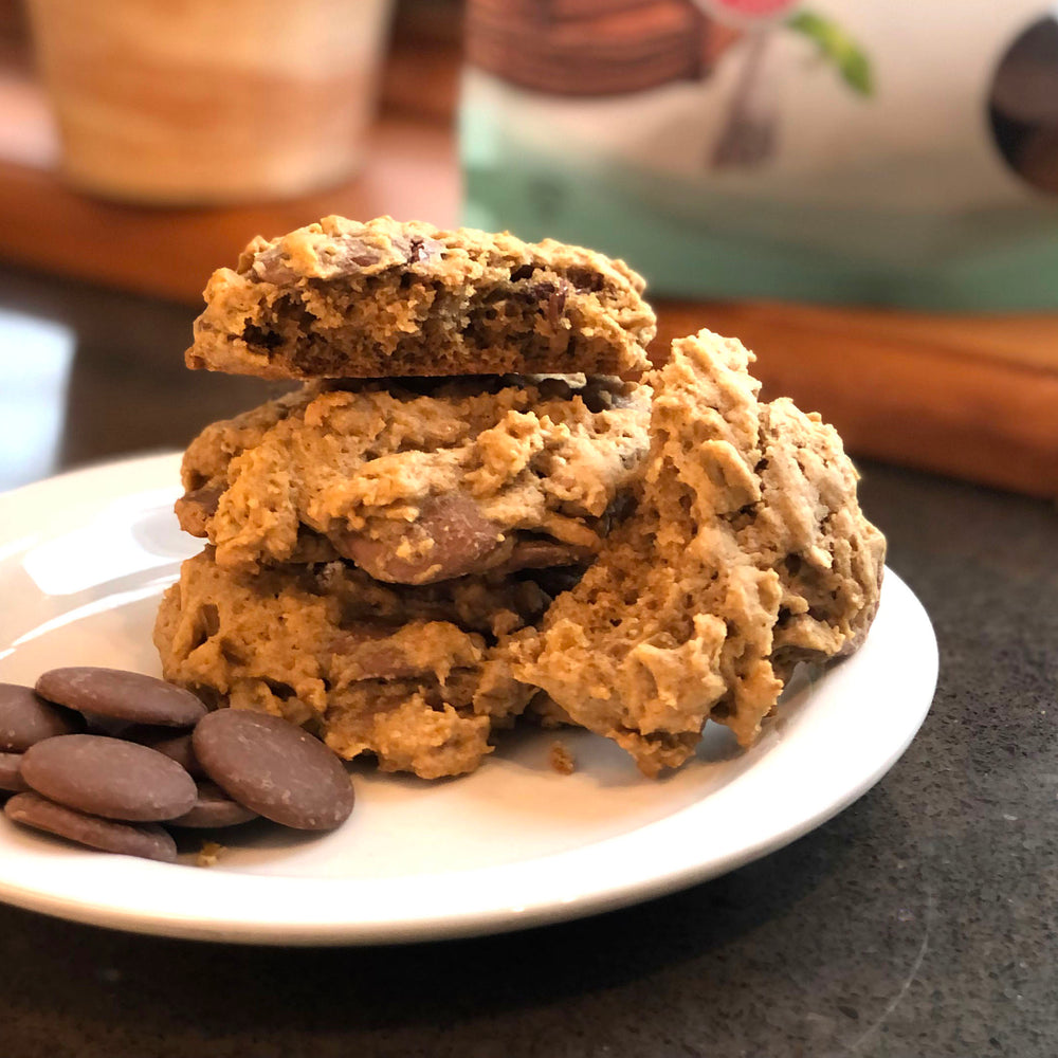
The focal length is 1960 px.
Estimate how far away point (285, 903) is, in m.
0.243
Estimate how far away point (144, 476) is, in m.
0.370
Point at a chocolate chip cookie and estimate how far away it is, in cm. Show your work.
Location: (418, 475)
Edge pixels: (177, 504), (643, 456)
Apparent size = sqrt((643 - 177)**2 + (504 - 456)**2) = 468 px
True size ~ 7.0 cm
Distance from the camera = focal length * true size / apparent size = 1960 * 7.0 / 468 = 29.3 cm
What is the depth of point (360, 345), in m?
0.298
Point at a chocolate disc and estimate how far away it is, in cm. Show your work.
Location: (108, 777)
Edge pixels: (23, 760), (195, 796)
Apparent size = sqrt((195 - 23)**2 + (796 - 760)**2) = 176 px
True size ~ 2.4 cm
Distance from the camera = focal length * true size / apparent size = 1960 * 2.4 / 176 = 26.7 cm
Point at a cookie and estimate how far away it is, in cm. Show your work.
Location: (420, 306)
Edge pixels: (207, 303), (652, 312)
Apparent size = sqrt((652 - 207)**2 + (312 - 303)**2) = 445 px
True size ~ 6.7 cm
Distance from the camera = focal length * true size / apparent size = 1960 * 6.7 / 445 = 29.5 cm
